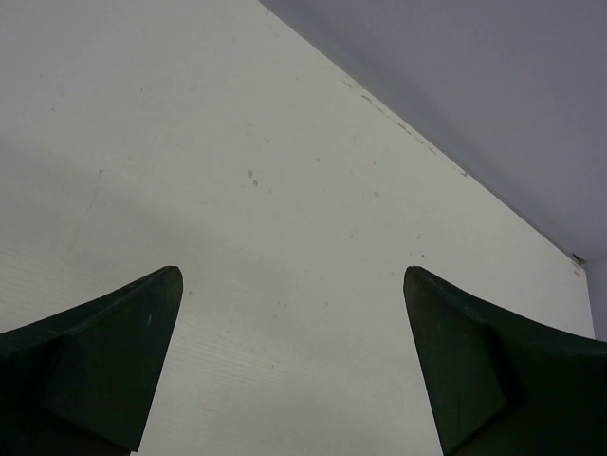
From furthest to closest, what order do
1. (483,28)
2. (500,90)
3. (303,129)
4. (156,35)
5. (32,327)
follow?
(500,90) → (483,28) → (303,129) → (156,35) → (32,327)

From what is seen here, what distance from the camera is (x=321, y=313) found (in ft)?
1.26

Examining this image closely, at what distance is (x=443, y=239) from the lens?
550 millimetres

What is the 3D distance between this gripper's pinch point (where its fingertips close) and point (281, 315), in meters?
0.22

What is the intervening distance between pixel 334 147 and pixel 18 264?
343 millimetres

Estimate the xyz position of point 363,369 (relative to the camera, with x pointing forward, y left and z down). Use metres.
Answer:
(0.396, -0.058, 0.148)

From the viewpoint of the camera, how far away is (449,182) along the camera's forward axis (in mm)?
604

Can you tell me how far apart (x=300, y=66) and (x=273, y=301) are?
12.02 inches

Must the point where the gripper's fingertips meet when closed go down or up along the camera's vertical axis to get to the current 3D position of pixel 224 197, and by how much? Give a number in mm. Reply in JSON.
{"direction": "up", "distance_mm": 57}

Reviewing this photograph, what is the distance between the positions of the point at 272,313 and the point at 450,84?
440mm

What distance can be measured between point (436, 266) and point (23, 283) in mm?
465

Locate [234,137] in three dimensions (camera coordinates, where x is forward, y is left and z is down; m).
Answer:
(0.385, 0.078, -0.097)

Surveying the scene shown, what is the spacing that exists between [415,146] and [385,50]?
148mm

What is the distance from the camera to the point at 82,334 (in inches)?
3.37

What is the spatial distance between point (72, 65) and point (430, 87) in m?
0.47

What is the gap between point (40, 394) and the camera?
7.3 centimetres

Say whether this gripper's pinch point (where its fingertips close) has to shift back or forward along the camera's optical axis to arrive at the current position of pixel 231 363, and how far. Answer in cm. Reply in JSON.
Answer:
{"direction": "forward", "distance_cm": 16.7}

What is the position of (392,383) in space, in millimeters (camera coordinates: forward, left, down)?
(414, -93, 171)

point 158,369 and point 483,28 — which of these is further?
point 483,28

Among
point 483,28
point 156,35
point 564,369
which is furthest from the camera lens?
point 483,28

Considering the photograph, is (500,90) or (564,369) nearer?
(564,369)

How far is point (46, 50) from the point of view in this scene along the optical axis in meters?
0.30

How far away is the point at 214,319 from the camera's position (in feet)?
1.04

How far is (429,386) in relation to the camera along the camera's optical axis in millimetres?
122

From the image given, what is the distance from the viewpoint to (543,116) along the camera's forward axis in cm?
57.3

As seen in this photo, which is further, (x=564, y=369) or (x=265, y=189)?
(x=265, y=189)

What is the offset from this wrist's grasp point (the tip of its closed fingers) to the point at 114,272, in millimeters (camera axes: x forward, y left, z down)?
(134, 142, 7)
